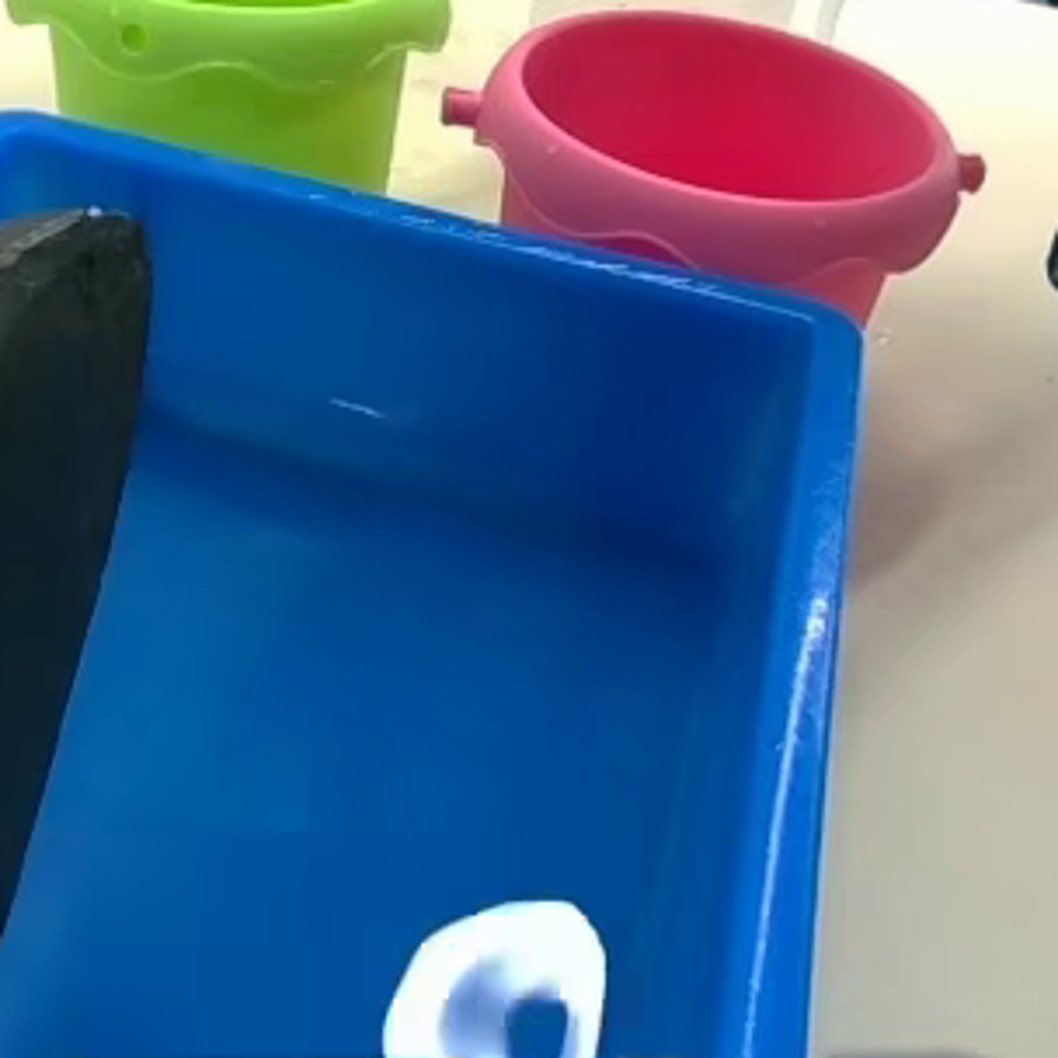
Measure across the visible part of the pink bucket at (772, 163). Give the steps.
Physical size ≈ 11.2 cm
Edge pixels: (488, 85), (954, 213)
Apparent size = √((954 − 488)² + (213 − 85)²) = 483 px
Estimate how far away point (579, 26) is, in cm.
35.7
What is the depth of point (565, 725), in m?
0.265
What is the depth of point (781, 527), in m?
0.237
